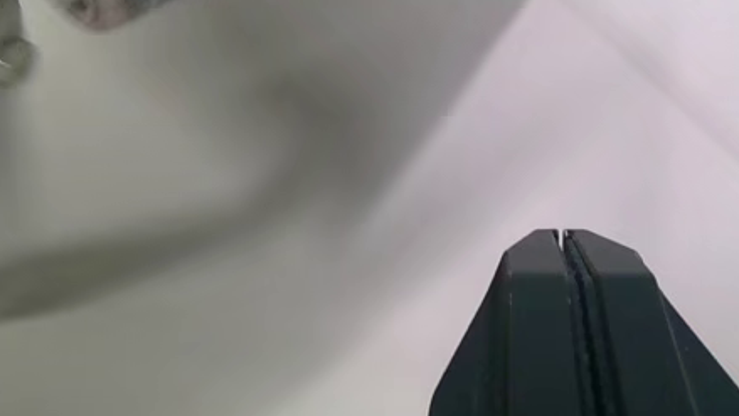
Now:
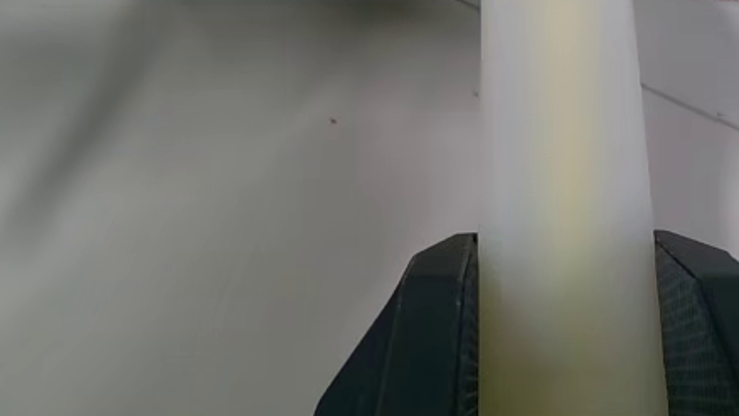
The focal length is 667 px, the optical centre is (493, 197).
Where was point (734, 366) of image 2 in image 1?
on the gripper
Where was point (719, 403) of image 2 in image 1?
on the gripper
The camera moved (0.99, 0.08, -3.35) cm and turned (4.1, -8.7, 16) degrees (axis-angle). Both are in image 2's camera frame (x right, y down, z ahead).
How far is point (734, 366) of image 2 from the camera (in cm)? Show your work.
Match in image 1: it moves with the camera, so can't triangulate
Estimated depth ≈ 6.5 cm
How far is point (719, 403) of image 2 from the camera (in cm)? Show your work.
Match in image 1: it moves with the camera, so can't triangulate
Estimated depth ≈ 6.6 cm
